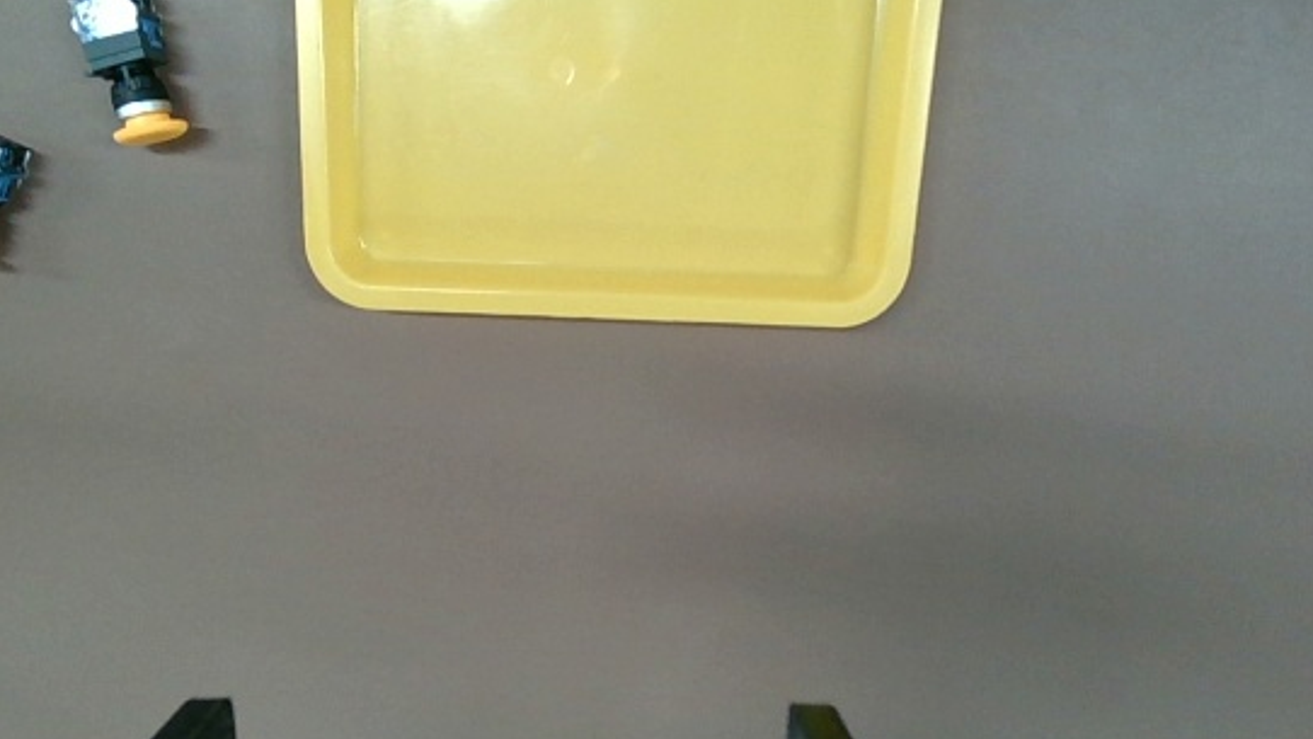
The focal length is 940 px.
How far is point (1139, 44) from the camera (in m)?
0.505
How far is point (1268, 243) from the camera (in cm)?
52.9
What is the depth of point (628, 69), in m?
0.517
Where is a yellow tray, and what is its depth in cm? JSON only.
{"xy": [618, 294], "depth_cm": 53.1}
